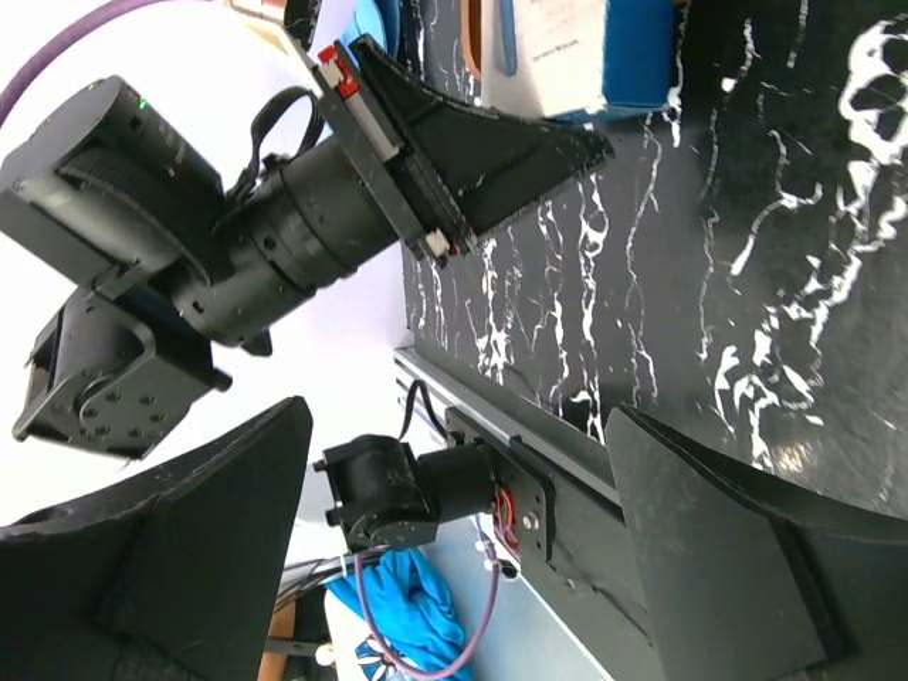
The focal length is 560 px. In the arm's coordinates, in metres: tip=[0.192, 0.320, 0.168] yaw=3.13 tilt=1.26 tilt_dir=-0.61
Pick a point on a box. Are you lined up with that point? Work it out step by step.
Box: pixel (575, 60)
Going straight down, the gripper lands at: (846, 351)
Error right in the image ≈ -0.087 m
Error up in the image ≈ 0.106 m
Image right, in the arm's axes = (cos(yaw), sin(yaw)) = (cos(3.13), sin(3.13)) = (-1.000, 0.012)
Image up, in the arm's axes = (-sin(yaw), cos(yaw)) = (-0.012, -1.000)
Move = error right × image right + error up × image up = -0.087 × (-1.000, 0.012) + 0.106 × (-0.012, -1.000) = (0.086, -0.107) m
Goal = tip + move = (0.192, 0.320) + (0.086, -0.107) = (0.278, 0.213) m
Length of the move = √(0.086² + (-0.107)²) = 0.137 m
Lined up (within 0.02 m)? 0.137 ≥ 0.02, so no
